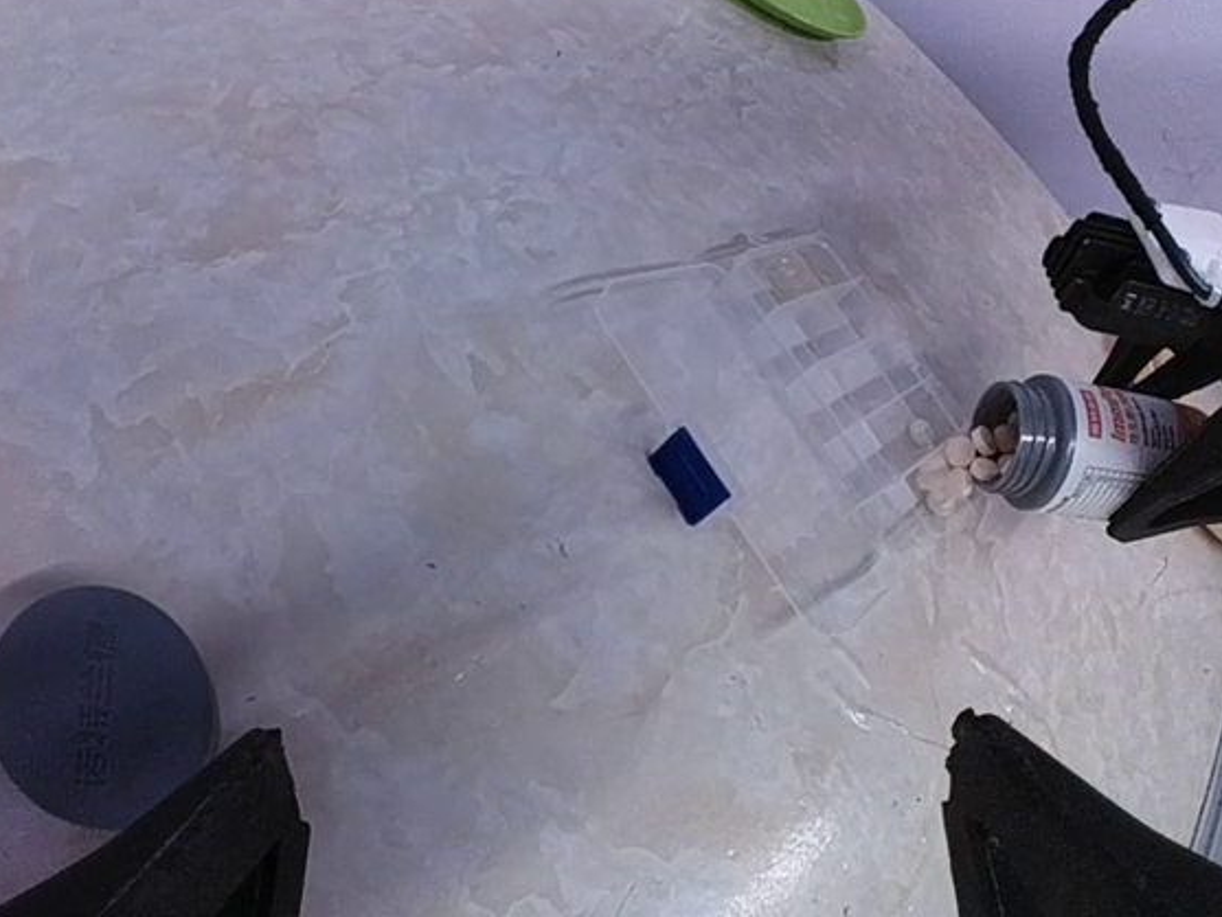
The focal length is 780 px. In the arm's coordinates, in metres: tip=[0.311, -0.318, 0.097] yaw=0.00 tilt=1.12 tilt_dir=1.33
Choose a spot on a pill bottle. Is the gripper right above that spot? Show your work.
Pill bottle: pixel (1089, 444)
Where the gripper would land: (458, 811)
Error right in the picture: about 0.195 m
Error up in the picture: about 0.105 m
Picture right, in the arm's axes = (cos(yaw), sin(yaw)) = (cos(0.00), sin(0.00)) = (1.000, 0.000)
Picture up, in the arm's axes = (-sin(yaw), cos(yaw)) = (0.000, 1.000)
Move = error right * picture right + error up * picture up = 0.195 * (1.000, 0.000) + 0.105 * (0.000, 1.000) = (0.195, 0.105) m
Goal = tip + move = (0.311, -0.318) + (0.195, 0.105) = (0.506, -0.213) m
Distance to move = sqrt(0.195^2 + 0.105^2) = 0.221 m
Lined up (within 0.02 m)? 0.221 >= 0.02, so no
